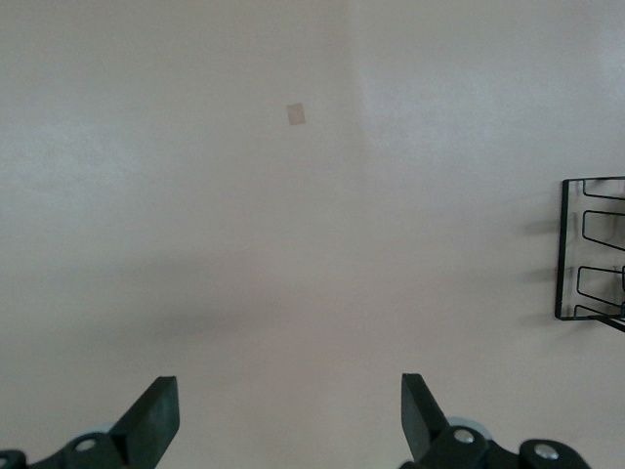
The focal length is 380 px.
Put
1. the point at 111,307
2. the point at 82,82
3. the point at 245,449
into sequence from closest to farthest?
the point at 82,82
the point at 111,307
the point at 245,449

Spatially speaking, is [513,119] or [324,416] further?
[324,416]

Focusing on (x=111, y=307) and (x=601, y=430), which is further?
(x=601, y=430)

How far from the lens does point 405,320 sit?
604 millimetres

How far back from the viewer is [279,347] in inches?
23.83

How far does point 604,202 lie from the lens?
58.1 centimetres

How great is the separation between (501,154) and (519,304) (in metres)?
0.239

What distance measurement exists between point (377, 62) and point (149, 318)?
20.46 inches

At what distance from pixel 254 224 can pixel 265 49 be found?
0.253m

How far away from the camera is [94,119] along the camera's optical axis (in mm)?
548

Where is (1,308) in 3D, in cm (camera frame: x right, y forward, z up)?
(-48.9, 58.5, -10.8)

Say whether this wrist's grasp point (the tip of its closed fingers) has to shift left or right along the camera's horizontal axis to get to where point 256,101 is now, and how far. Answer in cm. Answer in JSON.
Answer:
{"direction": "left", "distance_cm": 7.6}

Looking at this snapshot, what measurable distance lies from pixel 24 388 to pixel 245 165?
1.662 ft

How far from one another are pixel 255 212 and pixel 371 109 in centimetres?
23.0

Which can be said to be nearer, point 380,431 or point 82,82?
point 82,82

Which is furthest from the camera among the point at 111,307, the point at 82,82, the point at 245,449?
the point at 245,449

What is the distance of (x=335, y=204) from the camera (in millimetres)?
575

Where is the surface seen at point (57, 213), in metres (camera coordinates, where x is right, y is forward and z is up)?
(-0.390, 0.566, 0.038)

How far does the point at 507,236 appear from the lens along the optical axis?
58.8cm

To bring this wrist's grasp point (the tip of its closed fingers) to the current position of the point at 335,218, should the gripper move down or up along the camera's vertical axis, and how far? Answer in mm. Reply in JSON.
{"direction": "up", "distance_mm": 93}

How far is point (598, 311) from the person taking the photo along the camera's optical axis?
23.75 inches

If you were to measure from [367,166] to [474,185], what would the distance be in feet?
0.545

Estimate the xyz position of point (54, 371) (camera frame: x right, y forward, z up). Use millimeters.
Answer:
(-420, 602, -214)

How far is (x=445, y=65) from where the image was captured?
0.548m

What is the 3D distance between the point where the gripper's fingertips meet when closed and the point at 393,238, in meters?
0.444

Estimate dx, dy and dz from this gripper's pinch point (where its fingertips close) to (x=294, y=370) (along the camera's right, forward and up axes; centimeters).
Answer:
(-2.4, 44.8, -15.1)

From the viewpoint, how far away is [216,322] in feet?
1.959
